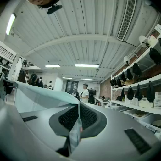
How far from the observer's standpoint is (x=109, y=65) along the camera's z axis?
245.6 centimetres

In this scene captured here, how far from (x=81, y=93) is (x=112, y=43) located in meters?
4.162

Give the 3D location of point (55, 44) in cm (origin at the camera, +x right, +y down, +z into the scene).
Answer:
(-104.4, -150.3, 156.6)

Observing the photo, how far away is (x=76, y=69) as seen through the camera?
3446 millimetres

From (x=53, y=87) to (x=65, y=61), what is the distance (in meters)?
3.116

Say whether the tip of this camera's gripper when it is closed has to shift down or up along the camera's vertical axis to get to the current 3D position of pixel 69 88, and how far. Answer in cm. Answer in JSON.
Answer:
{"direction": "down", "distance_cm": 85.0}

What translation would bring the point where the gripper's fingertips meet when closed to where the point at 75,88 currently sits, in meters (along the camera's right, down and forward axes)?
(-0.616, 0.897, 5.239)

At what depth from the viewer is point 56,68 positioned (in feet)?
11.983

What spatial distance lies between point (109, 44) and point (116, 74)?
172.1 centimetres

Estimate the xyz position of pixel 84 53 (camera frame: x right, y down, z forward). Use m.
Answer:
(0.193, -1.226, 1.968)

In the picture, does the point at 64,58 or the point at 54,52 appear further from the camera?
the point at 64,58

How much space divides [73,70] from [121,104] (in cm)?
379.2

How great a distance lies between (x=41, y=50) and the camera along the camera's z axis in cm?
184.0

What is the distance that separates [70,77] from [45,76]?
9.783ft

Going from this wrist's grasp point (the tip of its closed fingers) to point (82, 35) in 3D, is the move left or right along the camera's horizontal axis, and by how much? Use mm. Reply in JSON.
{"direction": "right", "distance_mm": 72}

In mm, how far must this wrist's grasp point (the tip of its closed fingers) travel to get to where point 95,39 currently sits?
1656

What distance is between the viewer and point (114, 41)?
956mm

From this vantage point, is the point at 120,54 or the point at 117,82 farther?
the point at 120,54

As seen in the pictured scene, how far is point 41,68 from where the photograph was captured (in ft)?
12.882

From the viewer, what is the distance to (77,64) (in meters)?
2.293

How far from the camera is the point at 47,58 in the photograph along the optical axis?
255.3cm

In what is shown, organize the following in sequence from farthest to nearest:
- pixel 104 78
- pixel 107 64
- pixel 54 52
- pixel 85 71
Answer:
1. pixel 104 78
2. pixel 85 71
3. pixel 107 64
4. pixel 54 52

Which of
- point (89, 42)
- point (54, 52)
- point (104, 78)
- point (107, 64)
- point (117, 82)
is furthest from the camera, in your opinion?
point (104, 78)

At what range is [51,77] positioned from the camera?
4764mm

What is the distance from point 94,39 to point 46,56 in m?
2.835

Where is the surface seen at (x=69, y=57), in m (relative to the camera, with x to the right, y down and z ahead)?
(-0.579, -1.236, 2.362)

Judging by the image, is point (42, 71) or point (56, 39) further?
point (42, 71)
